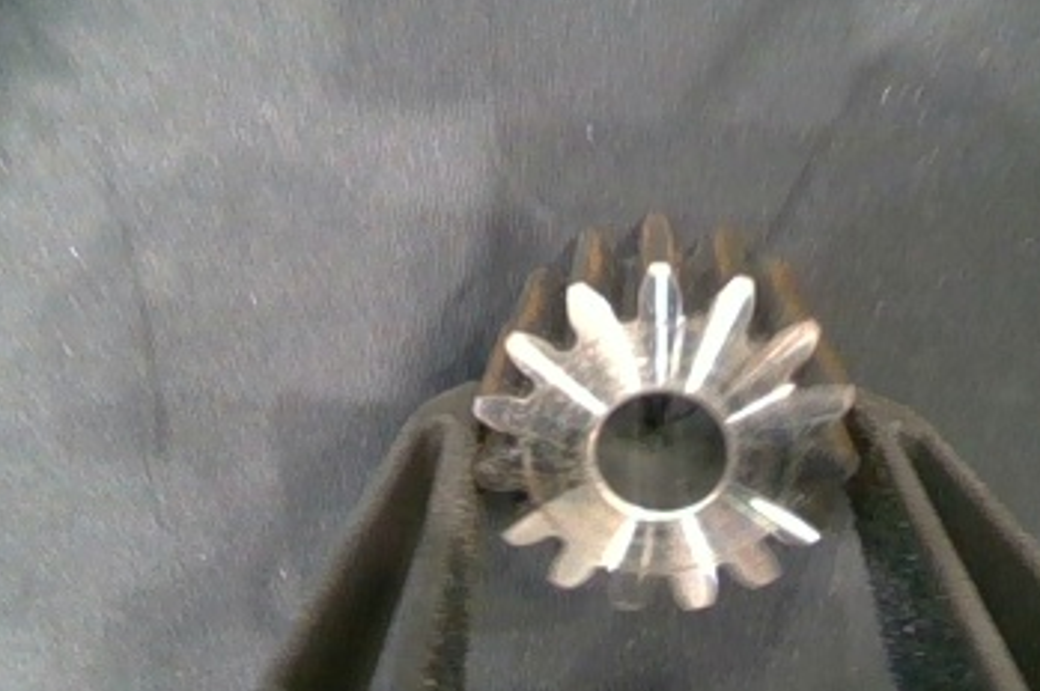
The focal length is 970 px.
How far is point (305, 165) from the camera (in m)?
0.120
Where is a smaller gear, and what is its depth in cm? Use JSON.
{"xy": [663, 424], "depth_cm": 10.9}
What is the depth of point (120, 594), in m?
0.152
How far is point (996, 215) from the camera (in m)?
0.118
